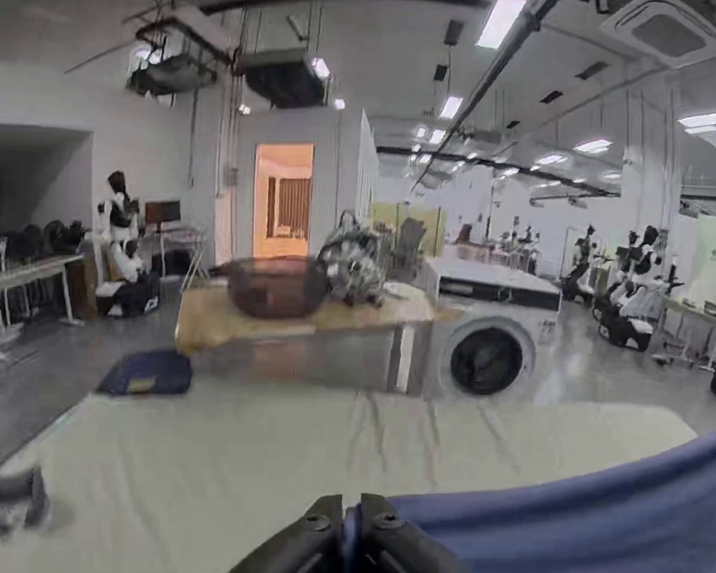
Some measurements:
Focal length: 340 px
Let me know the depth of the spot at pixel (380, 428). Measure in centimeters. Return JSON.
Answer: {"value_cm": 76.3}
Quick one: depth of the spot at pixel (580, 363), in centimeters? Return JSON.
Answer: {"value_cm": 303.1}
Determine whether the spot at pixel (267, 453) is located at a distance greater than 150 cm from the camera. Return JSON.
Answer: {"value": false}
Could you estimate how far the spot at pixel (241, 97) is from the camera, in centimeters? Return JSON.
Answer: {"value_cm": 579.8}
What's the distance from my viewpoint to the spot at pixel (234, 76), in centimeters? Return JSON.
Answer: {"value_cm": 502.2}
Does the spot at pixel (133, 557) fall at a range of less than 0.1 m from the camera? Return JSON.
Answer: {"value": false}
